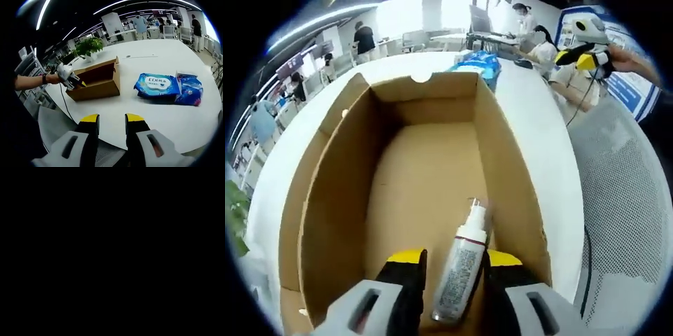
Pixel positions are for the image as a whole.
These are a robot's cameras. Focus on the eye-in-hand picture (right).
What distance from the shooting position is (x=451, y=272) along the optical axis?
0.291 ft

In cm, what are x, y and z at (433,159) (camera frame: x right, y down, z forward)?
(-2.8, -3.0, 19.0)

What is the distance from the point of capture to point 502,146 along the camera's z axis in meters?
0.113

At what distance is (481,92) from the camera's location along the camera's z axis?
0.494ft

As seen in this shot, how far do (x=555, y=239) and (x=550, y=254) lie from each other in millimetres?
20

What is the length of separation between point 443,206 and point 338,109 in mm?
238

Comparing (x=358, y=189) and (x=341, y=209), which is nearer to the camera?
(x=341, y=209)

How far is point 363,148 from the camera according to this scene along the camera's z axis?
0.154m

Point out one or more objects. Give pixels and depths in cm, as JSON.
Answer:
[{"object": "open shoe box", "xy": [329, 210], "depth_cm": 9.2}]

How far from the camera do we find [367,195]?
161 mm

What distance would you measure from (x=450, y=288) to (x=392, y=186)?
134 millimetres

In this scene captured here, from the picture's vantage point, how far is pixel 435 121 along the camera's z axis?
0.716ft

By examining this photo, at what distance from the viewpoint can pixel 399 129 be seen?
21.9cm

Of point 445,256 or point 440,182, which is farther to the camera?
point 440,182

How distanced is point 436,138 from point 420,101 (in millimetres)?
60

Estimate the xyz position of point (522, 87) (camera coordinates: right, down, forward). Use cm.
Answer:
(19.3, -27.2, 32.6)

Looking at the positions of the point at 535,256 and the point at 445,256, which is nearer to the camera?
the point at 535,256

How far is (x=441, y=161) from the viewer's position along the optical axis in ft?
0.618
